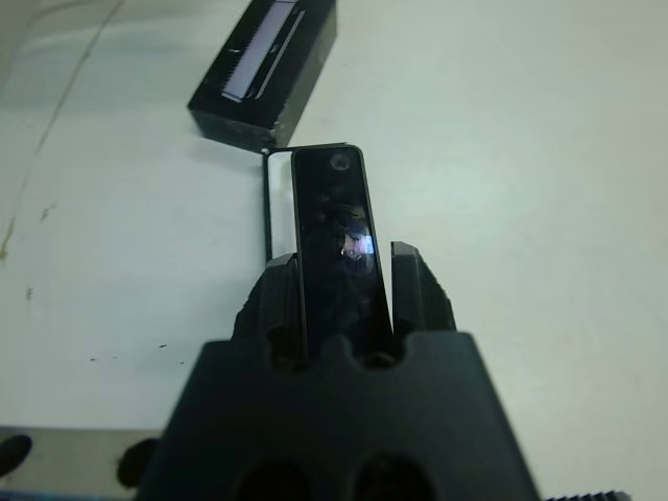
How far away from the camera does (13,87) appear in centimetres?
21.9

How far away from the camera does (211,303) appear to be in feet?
0.576

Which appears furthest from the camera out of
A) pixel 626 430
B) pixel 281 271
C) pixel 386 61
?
pixel 386 61

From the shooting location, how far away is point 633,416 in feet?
0.534

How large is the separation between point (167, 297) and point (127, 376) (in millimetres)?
45

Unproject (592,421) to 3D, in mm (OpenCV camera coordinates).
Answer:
(132, 82, 162)

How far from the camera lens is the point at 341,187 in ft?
0.362

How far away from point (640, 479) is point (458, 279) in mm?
140

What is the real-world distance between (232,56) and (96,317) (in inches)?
6.86

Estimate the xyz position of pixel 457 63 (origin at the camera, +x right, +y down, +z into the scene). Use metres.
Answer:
(0.083, -0.150, 0.226)

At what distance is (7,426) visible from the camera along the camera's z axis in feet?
0.510

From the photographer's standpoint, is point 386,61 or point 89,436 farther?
point 386,61

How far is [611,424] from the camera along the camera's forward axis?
162 mm

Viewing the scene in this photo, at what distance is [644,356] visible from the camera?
0.562 feet

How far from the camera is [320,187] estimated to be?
0.362 ft

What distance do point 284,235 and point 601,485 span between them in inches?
8.25

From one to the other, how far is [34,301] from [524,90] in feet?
1.128

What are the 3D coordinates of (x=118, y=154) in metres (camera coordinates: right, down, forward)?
(-0.149, -0.074, 0.202)

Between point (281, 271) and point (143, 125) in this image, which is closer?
point (281, 271)

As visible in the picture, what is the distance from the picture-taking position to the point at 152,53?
0.744ft

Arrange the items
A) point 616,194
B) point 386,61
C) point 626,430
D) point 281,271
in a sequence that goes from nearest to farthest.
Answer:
point 281,271, point 626,430, point 616,194, point 386,61

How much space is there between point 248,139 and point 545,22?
0.251 metres

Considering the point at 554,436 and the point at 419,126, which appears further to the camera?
the point at 419,126
